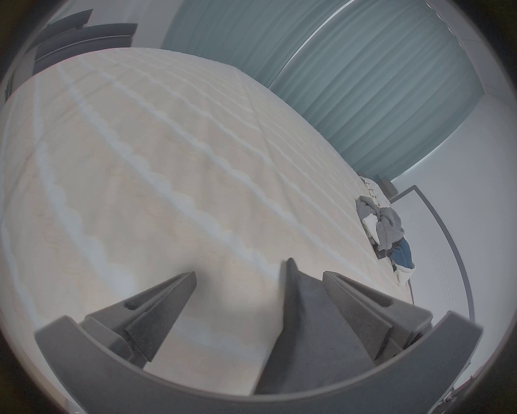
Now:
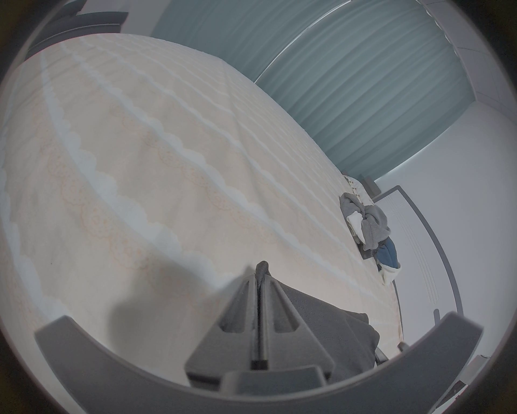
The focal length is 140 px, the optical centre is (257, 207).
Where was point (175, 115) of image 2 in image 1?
[218, 138]
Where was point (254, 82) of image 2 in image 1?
[269, 88]
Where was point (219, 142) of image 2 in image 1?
[256, 161]
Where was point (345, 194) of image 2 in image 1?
[361, 197]
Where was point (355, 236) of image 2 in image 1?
[370, 237]
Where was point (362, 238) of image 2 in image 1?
[377, 239]
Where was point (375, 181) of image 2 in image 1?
[391, 181]
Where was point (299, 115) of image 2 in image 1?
[314, 118]
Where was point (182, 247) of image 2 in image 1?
[245, 246]
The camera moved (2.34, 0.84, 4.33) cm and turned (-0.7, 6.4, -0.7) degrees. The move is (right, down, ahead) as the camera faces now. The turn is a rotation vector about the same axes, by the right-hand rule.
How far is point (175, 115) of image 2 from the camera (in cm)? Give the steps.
Match in image 1: (218, 138)
Lens distortion: too large to triangulate
Depth by eye ≈ 13.5 cm
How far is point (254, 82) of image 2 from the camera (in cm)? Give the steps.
Match in image 1: (269, 88)
Lens distortion: too large to triangulate
Depth by eye ≈ 105.2 cm
